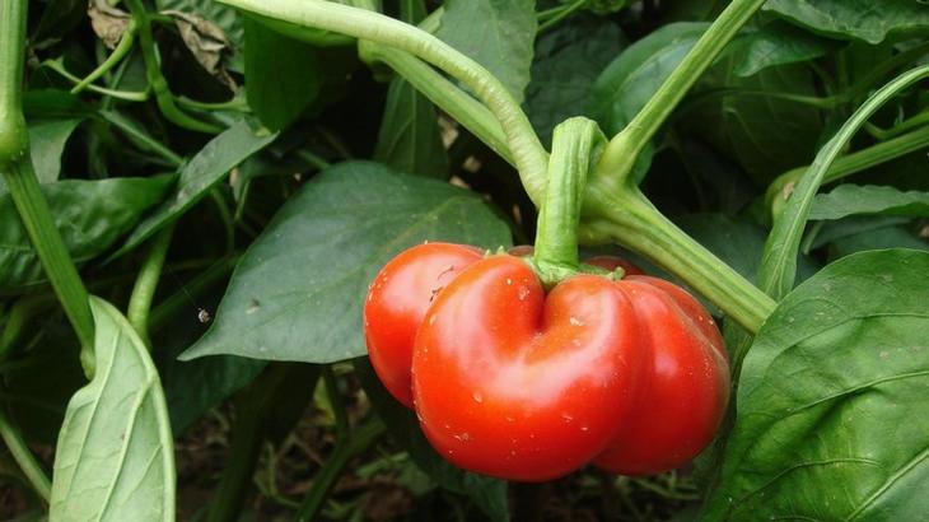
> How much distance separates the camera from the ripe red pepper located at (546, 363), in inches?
13.2
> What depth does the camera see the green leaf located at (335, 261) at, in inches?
16.6
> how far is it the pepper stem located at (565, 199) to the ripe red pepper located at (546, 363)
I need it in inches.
1.7
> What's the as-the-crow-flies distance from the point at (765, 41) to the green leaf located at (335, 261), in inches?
5.2
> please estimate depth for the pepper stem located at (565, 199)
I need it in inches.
14.1
